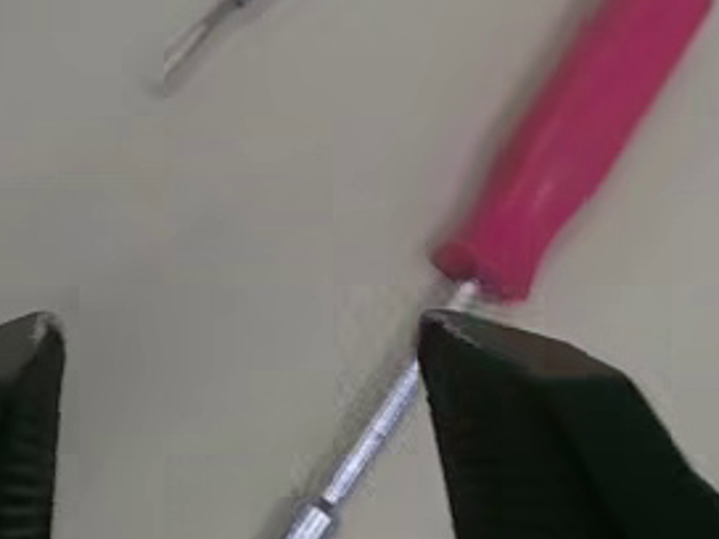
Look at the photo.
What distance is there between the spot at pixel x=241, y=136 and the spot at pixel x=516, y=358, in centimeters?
My estimate is 12.3 centimeters.
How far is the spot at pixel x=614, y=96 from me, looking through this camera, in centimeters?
That's 22.1 centimeters.
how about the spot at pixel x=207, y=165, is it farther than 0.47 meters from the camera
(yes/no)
No.
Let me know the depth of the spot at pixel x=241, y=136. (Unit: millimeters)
201 millimeters.
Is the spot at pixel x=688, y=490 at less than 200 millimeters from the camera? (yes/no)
Yes.
